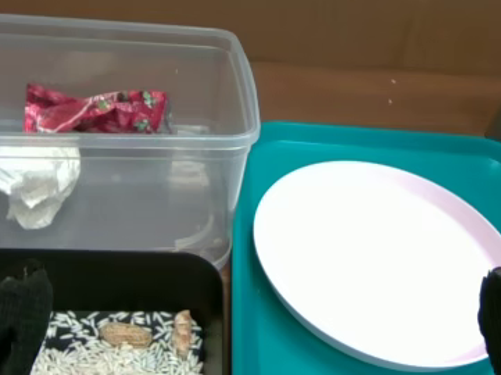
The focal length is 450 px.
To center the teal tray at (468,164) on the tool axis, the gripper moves 8.1 inches to the right and 6.4 inches down.
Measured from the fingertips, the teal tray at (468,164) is 16.4 inches away.
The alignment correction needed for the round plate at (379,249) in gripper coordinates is 3.3 inches to the right and 6.1 inches down.
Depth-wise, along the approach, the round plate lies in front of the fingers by 7.3 inches.
